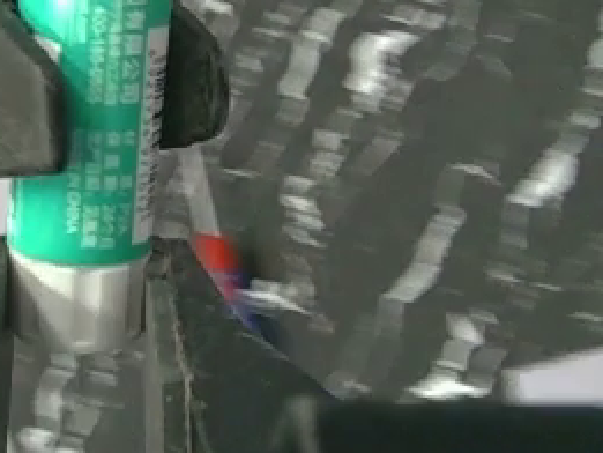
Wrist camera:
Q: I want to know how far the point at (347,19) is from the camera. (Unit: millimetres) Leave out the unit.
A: 536
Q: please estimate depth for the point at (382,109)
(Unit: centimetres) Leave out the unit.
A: 50.1
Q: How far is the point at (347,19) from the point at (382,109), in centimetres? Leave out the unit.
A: 6.5
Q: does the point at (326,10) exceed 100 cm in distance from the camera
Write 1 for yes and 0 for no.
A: 0
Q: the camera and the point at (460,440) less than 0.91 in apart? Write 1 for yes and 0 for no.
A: 0
